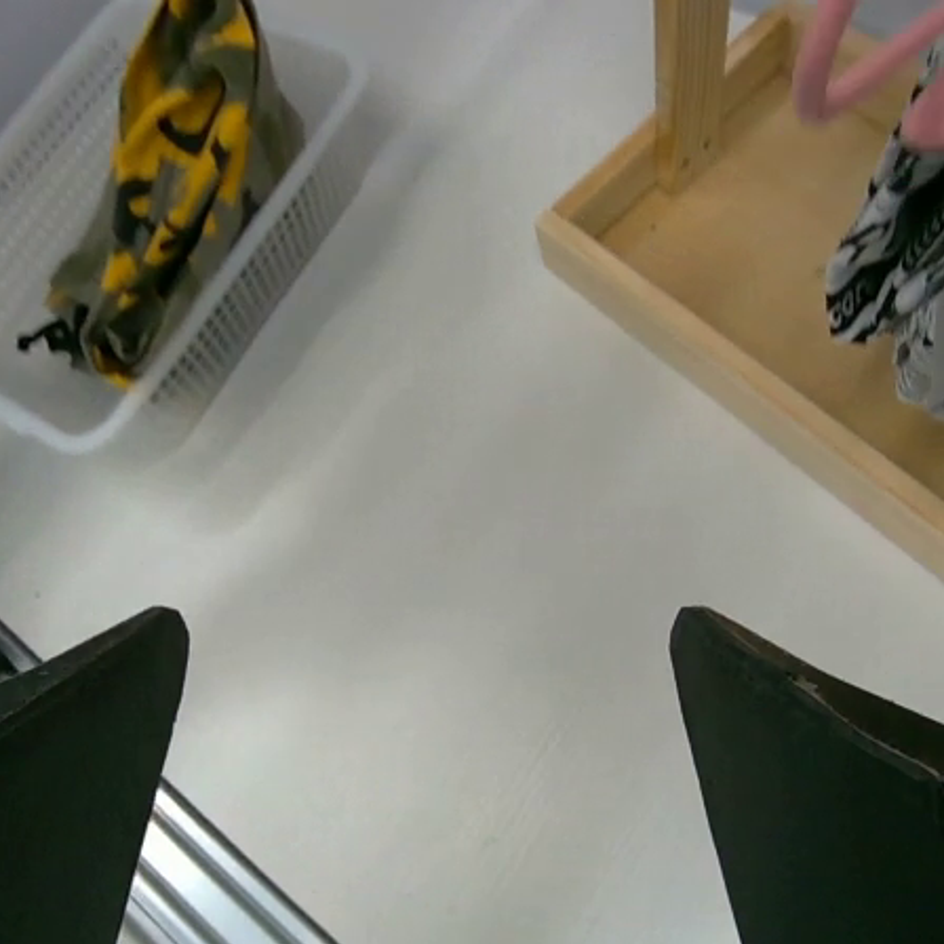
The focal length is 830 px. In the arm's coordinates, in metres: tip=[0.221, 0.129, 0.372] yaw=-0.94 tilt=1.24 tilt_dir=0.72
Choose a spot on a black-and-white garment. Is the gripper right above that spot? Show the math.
Black-and-white garment: pixel (898, 243)
Spot straight below the gripper: (575, 757)
Error right in the image: about 0.153 m
Error up in the image: about 0.183 m
Image right, in the arm's axes = (cos(yaw), sin(yaw)) = (cos(-0.94), sin(-0.94)) = (0.590, -0.808)
Image up, in the arm's axes = (-sin(yaw), cos(yaw)) = (0.808, 0.590)
Move = error right * image right + error up * image up = 0.153 * (0.590, -0.808) + 0.183 * (0.808, 0.590) = (0.238, -0.016) m
New position = tip + move = (0.221, 0.129) + (0.238, -0.016) = (0.459, 0.113) m
Length of the move = sqrt(0.238^2 + (-0.016)^2) = 0.239 m
Lined up (within 0.02 m)? 0.239 >= 0.02, so no
